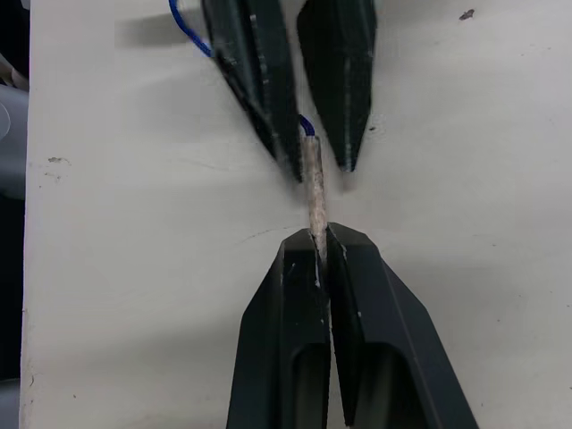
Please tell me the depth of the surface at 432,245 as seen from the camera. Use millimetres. 102 mm
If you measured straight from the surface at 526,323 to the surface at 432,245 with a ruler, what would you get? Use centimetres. 3.2 cm
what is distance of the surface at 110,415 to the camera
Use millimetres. 91 mm
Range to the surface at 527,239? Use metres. 0.103 m
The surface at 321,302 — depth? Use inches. 2.6 in
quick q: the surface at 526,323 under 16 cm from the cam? Yes
